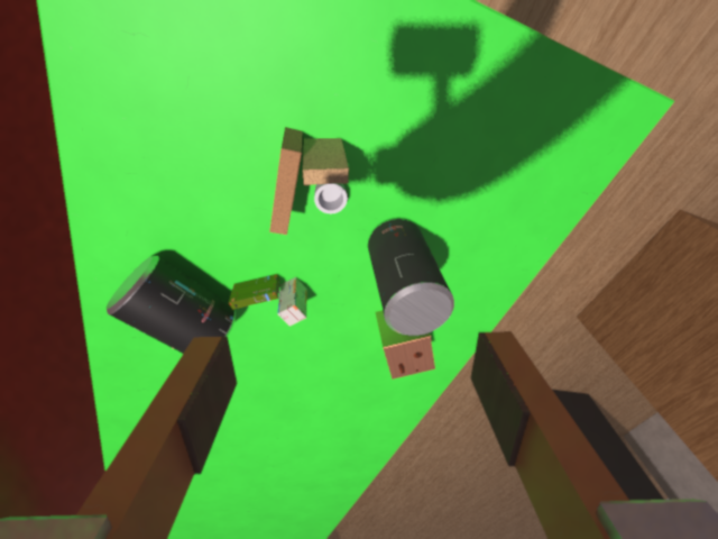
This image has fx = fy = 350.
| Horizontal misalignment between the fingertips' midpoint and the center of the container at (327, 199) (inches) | 2.5 |
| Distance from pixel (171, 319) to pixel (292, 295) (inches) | 5.0 |
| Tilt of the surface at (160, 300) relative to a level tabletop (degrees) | 45 |
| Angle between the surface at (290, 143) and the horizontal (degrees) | 90 |
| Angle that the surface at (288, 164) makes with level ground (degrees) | 0 |
